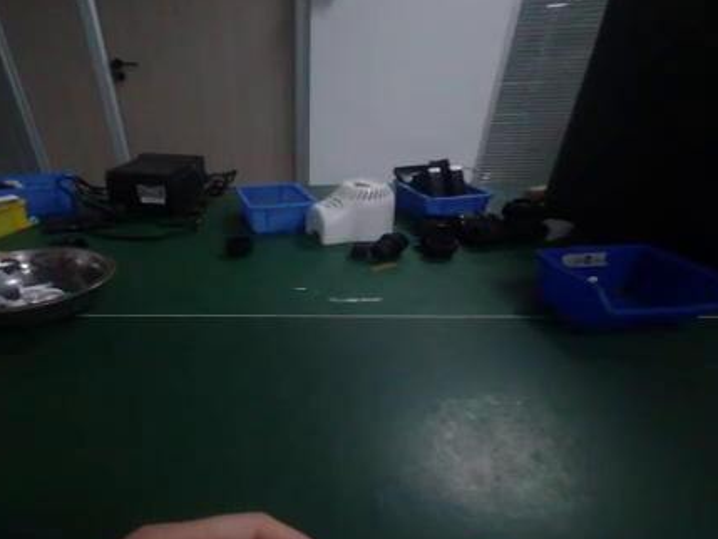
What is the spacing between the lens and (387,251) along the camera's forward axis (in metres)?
0.671

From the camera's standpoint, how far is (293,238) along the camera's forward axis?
0.749 meters

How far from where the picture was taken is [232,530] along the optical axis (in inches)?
7.27

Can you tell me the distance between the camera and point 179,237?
2.450 ft

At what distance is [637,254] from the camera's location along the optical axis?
22.90 inches

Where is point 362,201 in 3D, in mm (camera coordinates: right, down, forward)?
(0, -117, 729)

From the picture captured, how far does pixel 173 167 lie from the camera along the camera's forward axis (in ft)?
2.773

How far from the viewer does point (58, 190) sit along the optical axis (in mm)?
850

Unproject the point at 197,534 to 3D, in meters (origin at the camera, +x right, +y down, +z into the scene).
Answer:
(-0.062, 0.137, 0.177)

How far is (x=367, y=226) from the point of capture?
2.381 feet

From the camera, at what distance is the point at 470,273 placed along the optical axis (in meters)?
0.670
